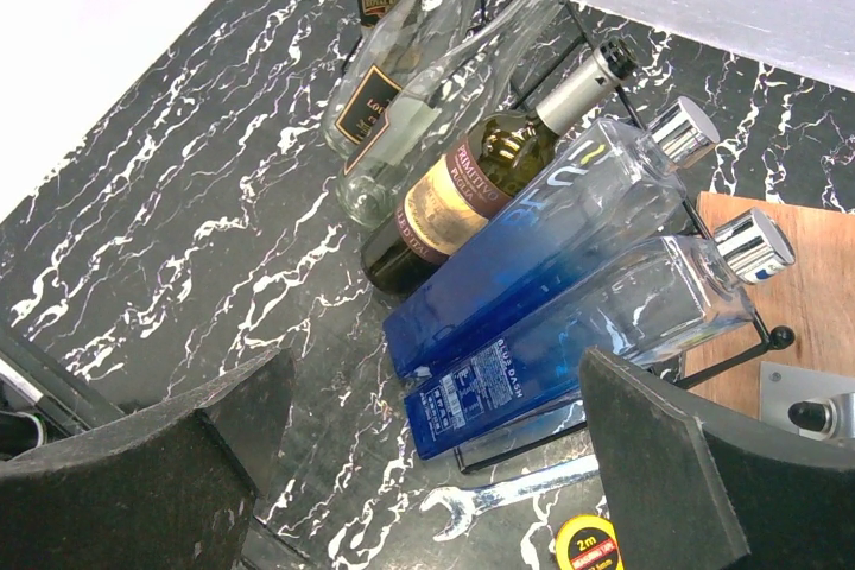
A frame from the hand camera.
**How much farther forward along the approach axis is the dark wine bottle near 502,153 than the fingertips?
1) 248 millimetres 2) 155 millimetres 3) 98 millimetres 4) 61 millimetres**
1

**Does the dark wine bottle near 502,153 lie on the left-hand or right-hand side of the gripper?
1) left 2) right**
2

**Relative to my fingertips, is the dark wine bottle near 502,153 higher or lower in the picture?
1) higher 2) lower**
1

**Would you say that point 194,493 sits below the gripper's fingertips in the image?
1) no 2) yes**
2

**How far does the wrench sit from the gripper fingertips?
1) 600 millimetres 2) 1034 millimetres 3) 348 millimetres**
3

